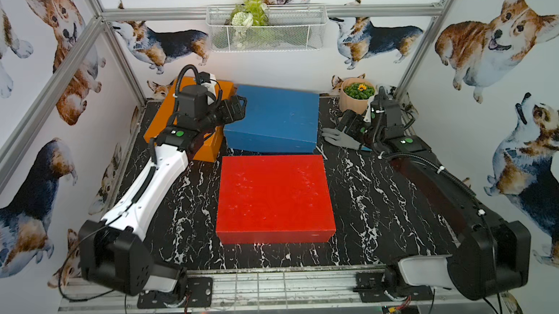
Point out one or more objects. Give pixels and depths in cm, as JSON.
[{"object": "green artificial fern plant", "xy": [252, 12], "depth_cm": 84.0}, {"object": "white wire mesh basket", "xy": [232, 28], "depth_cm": 85.4}]
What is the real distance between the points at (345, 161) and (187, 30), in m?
0.777
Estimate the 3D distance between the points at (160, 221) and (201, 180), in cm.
18.9
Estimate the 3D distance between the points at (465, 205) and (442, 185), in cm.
4.9
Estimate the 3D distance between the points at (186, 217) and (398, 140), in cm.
68.3
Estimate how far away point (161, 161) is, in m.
0.518
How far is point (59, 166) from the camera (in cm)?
73.4
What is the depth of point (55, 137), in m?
0.726
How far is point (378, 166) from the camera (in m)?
1.020
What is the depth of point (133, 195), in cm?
46.2
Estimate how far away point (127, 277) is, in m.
0.412
